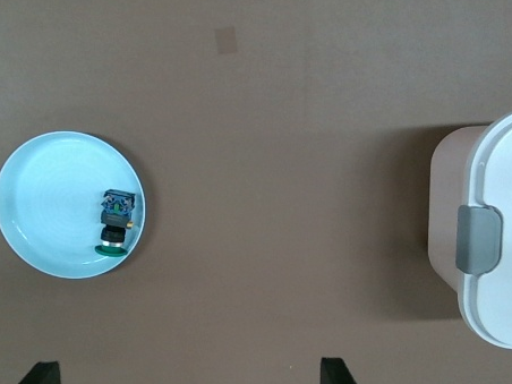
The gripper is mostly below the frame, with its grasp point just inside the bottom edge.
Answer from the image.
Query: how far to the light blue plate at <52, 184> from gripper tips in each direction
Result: To get to the light blue plate at <52, 184>: 20.1 cm to the left, 4.9 cm up and 38.9 cm forward.
